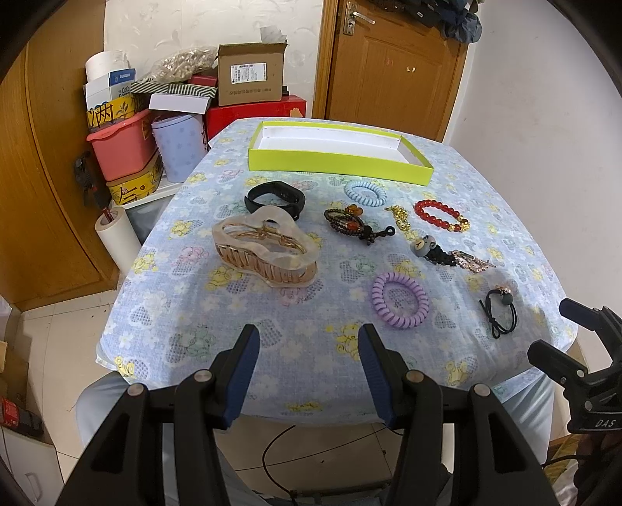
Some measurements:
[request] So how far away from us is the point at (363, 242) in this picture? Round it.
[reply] 23 cm.
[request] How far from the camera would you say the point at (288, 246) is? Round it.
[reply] 19 cm.
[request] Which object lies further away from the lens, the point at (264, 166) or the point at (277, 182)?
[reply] The point at (264, 166).
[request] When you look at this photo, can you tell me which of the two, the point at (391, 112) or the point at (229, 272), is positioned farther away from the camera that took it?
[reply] The point at (391, 112).
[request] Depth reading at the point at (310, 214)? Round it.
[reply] 25 cm.
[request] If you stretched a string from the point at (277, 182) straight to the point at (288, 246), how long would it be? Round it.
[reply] 11 cm.
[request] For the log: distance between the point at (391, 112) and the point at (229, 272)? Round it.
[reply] 127 cm.
